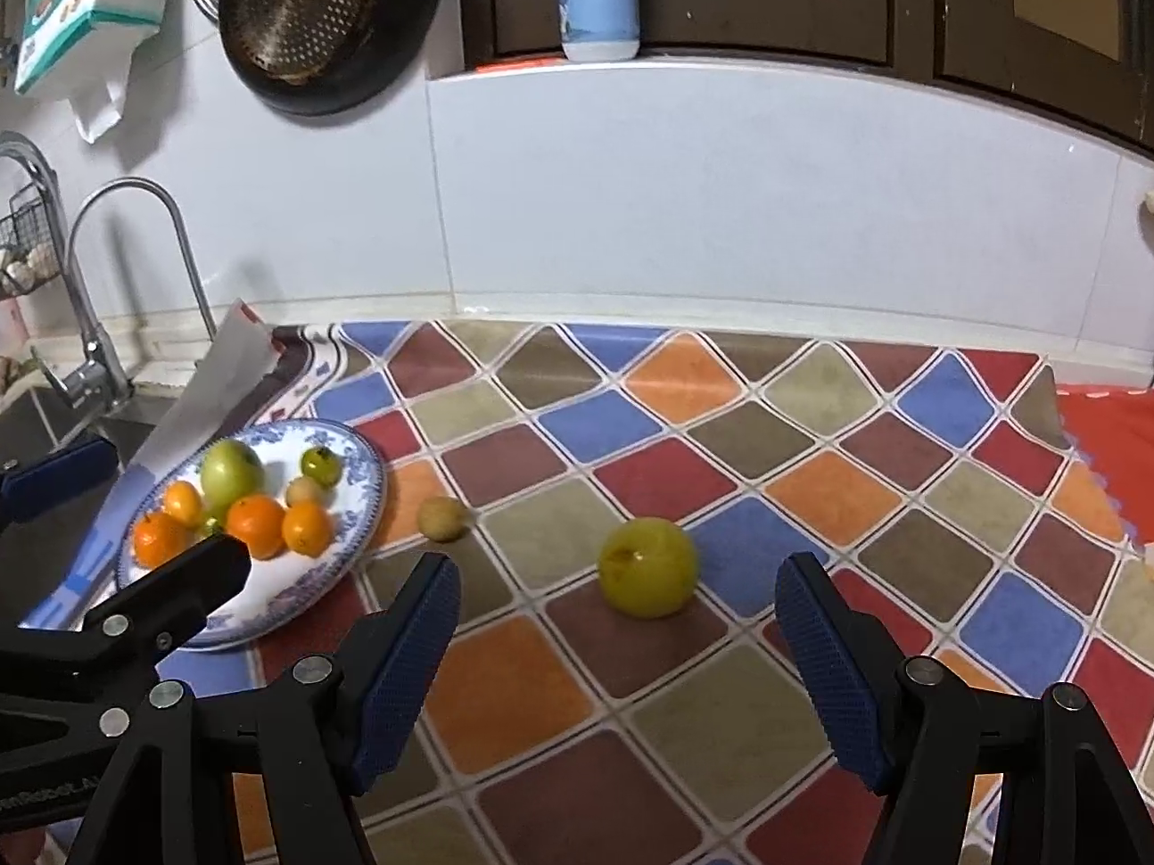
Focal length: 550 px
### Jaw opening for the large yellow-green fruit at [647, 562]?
It's about 4.6 cm across.

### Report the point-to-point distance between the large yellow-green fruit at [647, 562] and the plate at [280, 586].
Around 21.0 cm, point to point.

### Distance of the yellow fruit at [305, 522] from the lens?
It's 27.8 cm away.

